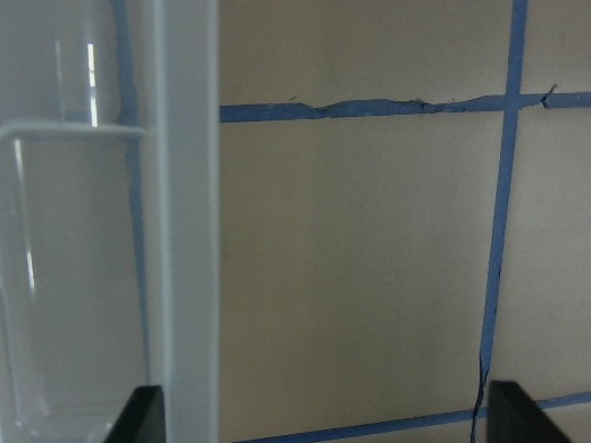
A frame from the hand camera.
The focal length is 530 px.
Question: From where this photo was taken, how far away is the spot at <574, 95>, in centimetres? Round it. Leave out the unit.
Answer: 35

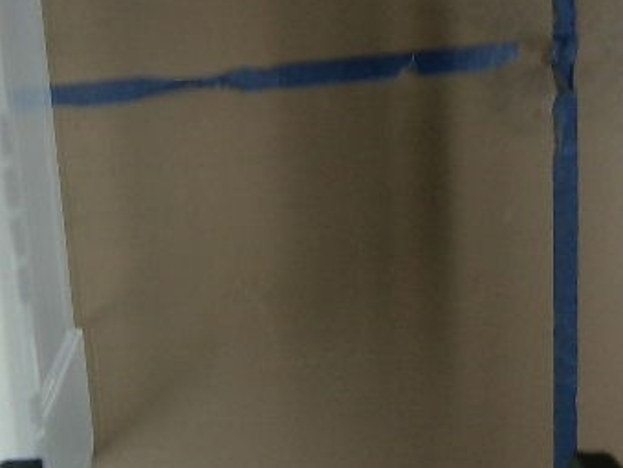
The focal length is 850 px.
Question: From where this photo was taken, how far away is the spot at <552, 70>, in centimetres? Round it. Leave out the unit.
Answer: 34

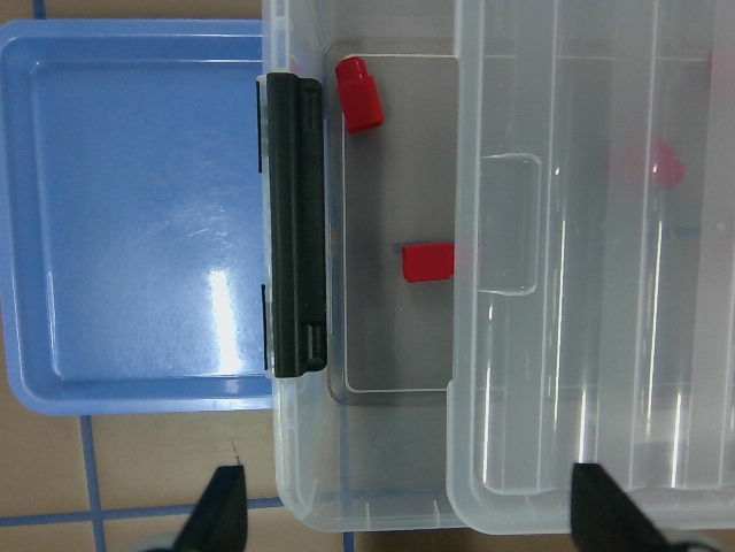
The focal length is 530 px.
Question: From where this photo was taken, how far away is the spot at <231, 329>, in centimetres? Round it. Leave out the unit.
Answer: 49

